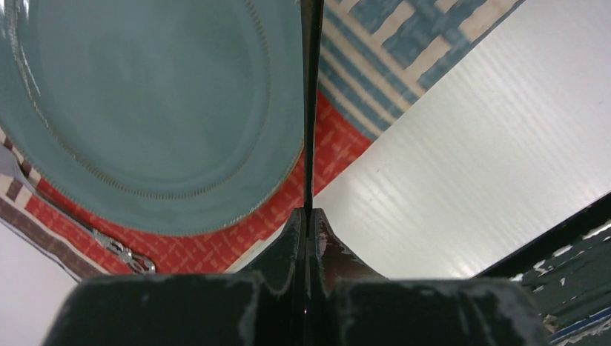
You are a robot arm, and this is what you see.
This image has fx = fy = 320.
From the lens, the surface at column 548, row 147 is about 18.4cm away.
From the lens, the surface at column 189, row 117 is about 20.6cm away.
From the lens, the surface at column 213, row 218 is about 22.1cm away.
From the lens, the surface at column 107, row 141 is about 22.3cm away.
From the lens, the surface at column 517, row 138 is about 18.5cm away.
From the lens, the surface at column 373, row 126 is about 18.6cm away.
